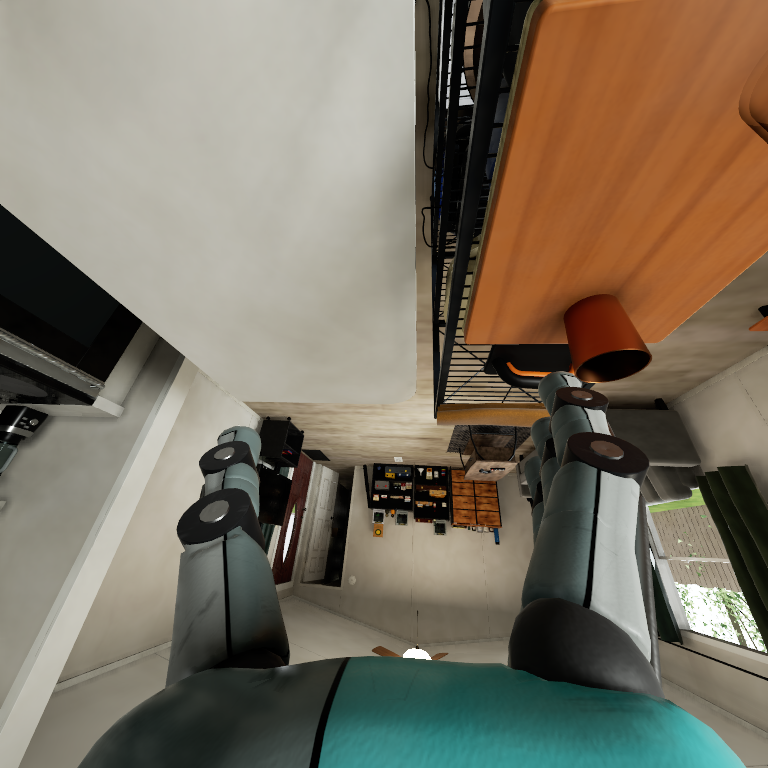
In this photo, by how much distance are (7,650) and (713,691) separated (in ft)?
14.55

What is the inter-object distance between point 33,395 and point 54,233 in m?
1.19

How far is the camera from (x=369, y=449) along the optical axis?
4.80m

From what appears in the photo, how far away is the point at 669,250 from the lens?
0.958 feet

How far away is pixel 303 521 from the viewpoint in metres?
5.30

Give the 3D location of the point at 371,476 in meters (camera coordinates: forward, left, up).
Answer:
(5.742, 0.249, -1.845)

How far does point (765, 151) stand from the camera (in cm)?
21.9

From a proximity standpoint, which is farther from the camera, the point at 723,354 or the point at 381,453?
the point at 381,453

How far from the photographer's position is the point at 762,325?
1.69 metres

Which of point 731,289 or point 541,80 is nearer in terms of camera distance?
point 541,80

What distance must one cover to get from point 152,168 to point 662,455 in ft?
11.27

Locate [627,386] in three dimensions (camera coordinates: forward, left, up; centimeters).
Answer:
(255.0, -215.6, -2.2)

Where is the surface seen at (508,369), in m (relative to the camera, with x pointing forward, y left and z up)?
(0.486, -0.210, 0.024)

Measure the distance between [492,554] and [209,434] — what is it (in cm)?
476.4

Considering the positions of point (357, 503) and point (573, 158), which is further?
point (357, 503)

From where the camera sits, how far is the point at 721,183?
23.9 cm

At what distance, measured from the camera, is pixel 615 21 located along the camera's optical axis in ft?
0.56

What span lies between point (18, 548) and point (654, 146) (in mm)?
2104

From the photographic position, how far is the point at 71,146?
406mm

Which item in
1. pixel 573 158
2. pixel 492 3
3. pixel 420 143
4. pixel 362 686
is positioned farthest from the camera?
pixel 420 143

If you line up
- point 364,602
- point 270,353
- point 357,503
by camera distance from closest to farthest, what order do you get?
1. point 270,353
2. point 364,602
3. point 357,503

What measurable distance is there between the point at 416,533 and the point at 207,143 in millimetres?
5706

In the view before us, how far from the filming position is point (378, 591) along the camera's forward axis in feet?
15.76
